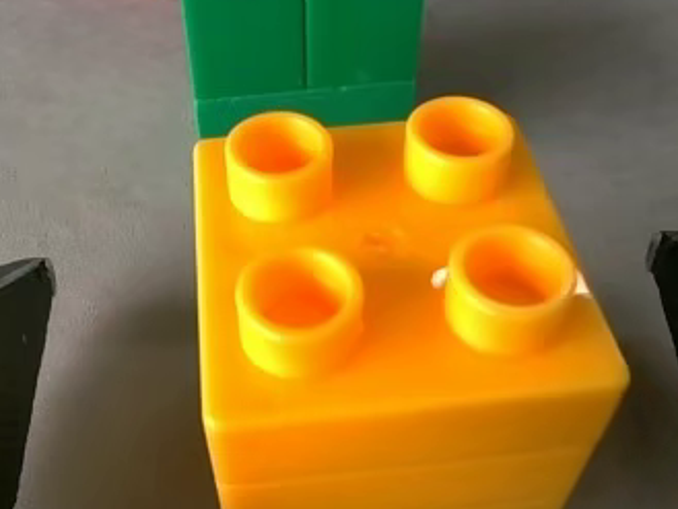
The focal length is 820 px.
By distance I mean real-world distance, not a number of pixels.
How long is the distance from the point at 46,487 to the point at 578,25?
0.395ft

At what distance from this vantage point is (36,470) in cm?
9.1

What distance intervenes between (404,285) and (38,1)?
0.12 m

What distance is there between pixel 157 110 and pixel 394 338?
0.268 feet

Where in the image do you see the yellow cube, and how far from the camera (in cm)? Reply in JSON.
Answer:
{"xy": [400, 347], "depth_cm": 6.6}

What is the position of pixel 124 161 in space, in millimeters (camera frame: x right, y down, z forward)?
(-33, -14, 125)

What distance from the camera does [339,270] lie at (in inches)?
2.60

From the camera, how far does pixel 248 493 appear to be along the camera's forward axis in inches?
2.70

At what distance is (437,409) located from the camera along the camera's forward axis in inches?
2.47

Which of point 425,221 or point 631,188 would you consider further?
point 631,188

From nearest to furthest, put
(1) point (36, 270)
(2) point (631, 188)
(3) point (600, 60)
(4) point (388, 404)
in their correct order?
1. (4) point (388, 404)
2. (1) point (36, 270)
3. (2) point (631, 188)
4. (3) point (600, 60)

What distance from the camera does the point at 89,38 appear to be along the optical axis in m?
0.15

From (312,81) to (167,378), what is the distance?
0.04m

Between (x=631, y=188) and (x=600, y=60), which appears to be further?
(x=600, y=60)

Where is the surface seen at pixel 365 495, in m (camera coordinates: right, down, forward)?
(0.002, 0.021, 0.071)

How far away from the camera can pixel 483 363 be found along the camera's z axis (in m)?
0.07

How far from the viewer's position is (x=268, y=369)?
0.06 m

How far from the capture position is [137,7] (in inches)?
6.15
